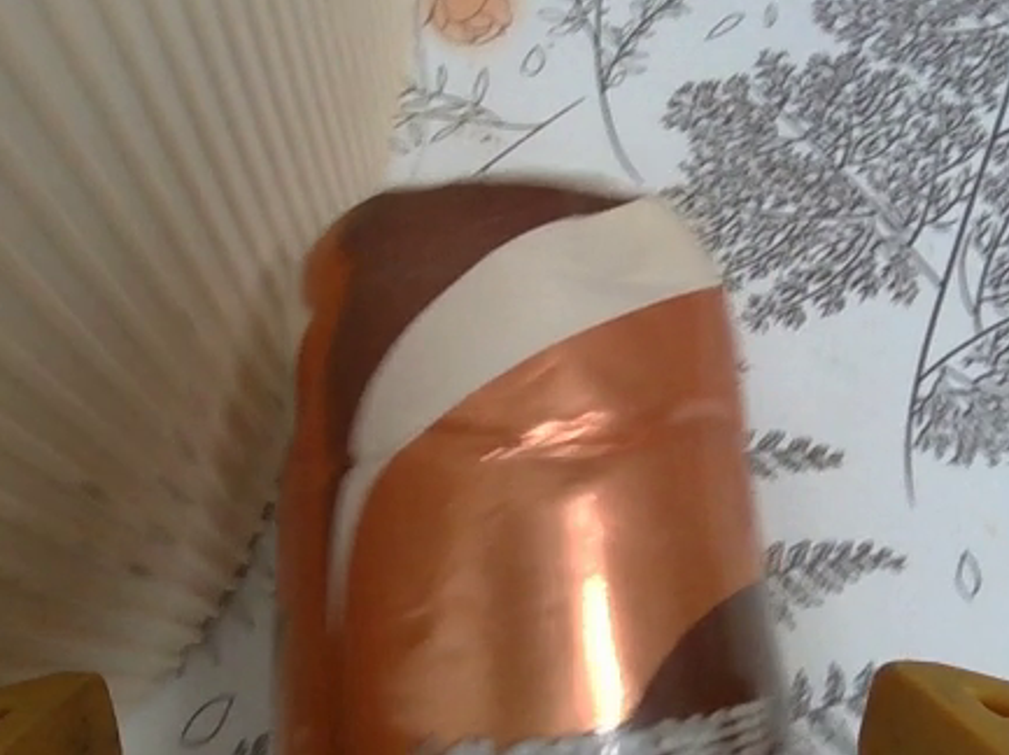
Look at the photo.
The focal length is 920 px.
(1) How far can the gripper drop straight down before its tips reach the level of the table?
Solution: The drop is 4.3 cm.
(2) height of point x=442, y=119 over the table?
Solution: Its height is 0.0 cm.
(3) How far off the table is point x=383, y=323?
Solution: It's 6.3 cm up.
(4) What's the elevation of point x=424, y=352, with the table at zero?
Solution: It's 6.3 cm up.
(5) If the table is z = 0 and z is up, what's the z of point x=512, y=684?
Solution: Its height is 5.9 cm.
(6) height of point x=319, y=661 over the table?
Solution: Its height is 5.7 cm.
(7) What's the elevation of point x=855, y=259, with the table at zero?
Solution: Its height is 0.0 cm.
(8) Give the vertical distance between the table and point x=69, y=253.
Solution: It's 7.7 cm up.
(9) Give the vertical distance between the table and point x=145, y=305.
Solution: Its height is 6.2 cm.
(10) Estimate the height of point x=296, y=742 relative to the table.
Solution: Its height is 5.3 cm.
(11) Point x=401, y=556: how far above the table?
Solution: Its height is 6.0 cm.
